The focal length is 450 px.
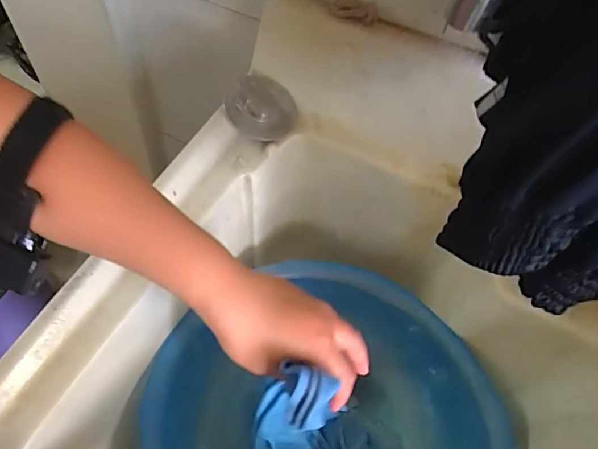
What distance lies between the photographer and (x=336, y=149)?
1.764 feet

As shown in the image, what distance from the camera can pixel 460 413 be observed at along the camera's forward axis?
47.5 cm

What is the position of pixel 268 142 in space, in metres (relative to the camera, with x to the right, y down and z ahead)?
(-0.038, -0.089, 0.508)

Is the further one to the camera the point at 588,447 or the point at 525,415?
the point at 525,415

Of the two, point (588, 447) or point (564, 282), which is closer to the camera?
point (564, 282)

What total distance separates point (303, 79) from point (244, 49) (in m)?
0.12

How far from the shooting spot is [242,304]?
0.28 m

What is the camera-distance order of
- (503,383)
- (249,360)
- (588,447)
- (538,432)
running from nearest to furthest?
1. (249,360)
2. (588,447)
3. (538,432)
4. (503,383)

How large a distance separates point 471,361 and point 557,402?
0.09 m

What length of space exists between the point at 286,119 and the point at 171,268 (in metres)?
0.29

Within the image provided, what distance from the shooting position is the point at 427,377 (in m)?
0.50

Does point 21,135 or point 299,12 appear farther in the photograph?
point 299,12

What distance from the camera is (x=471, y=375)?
0.49m

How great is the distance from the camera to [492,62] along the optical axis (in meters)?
0.34

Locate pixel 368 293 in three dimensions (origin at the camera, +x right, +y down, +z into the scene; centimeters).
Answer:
(7.7, 8.2, 53.7)

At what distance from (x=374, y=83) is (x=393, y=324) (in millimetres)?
262

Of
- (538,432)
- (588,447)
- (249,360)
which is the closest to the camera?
(249,360)

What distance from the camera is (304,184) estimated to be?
58.5 cm

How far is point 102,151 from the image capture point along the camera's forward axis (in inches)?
10.62

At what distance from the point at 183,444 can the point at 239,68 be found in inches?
19.30

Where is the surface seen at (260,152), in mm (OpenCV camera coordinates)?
(-46, -77, 505)

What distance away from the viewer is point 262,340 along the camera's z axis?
287 mm

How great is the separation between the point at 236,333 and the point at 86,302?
0.605 feet
